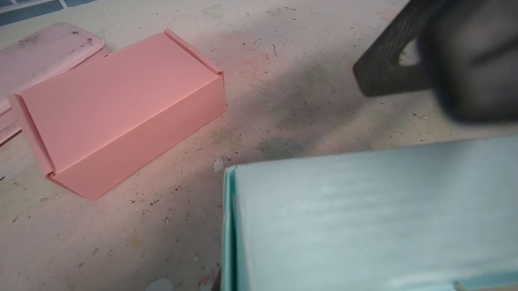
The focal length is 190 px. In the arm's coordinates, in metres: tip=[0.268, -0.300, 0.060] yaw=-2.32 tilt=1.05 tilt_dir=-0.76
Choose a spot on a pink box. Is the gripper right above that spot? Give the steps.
Pink box: at (101, 118)
Where the gripper would land: (239, 276)
Offset right in the picture ~ -0.112 m
Offset up in the picture ~ 0.101 m
Picture right, in the arm's axes = (cos(yaw), sin(yaw)) = (cos(-2.32), sin(-2.32)) = (-0.681, -0.732)
Picture up, in the arm's axes = (-sin(yaw), cos(yaw)) = (0.732, -0.681)
Move = offset right * picture right + offset up * picture up = -0.112 * (-0.681, -0.732) + 0.101 * (0.732, -0.681) = (0.150, 0.013) m
Target = tip + move = (0.268, -0.300) + (0.150, 0.013) = (0.418, -0.287) m
Distance to move = sqrt(0.150**2 + 0.013**2) = 0.151 m
Lined up (within 0.02 m)? 0.151 >= 0.02, so no
